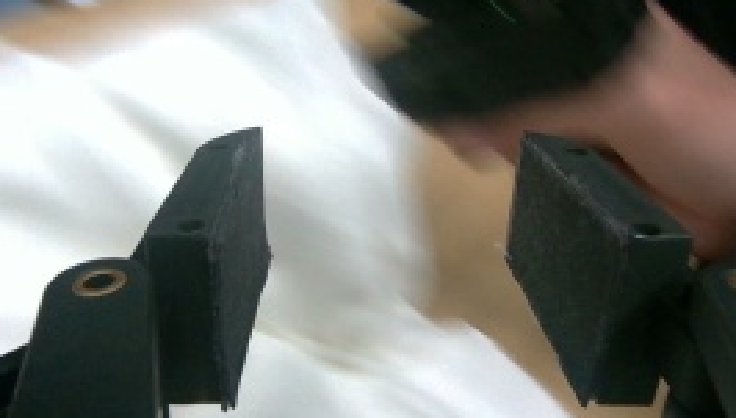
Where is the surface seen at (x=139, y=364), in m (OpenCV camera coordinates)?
(-0.022, 0.015, 0.058)

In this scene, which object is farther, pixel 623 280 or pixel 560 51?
pixel 560 51

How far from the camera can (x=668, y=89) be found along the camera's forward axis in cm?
19.0

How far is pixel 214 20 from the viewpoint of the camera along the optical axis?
0.468 meters

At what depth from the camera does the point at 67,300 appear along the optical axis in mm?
65

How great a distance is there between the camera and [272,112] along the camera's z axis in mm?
393

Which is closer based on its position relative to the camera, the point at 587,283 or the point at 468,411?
the point at 587,283

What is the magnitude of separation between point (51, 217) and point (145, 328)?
273 millimetres

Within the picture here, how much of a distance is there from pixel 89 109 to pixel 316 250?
176 mm

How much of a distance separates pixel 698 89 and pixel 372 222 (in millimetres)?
181

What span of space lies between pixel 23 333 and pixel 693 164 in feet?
0.871

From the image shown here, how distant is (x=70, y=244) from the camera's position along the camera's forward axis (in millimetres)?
288

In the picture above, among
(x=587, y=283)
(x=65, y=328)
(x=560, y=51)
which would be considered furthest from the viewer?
(x=560, y=51)

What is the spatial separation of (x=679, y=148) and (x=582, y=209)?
13.0 cm

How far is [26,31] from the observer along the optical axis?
1.361 feet

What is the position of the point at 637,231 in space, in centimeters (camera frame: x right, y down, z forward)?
(3.3, 0.3, 7.6)

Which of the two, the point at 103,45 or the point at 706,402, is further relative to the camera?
the point at 103,45

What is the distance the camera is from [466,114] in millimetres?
202

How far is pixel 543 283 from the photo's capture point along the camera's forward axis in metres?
0.097

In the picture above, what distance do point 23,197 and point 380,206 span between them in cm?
19.1

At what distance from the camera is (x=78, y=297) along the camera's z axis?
0.066 m

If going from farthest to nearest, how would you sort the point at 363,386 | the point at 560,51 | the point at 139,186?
the point at 139,186 > the point at 363,386 > the point at 560,51

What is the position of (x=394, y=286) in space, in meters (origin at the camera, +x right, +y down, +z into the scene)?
(0.013, 0.038, 0.306)
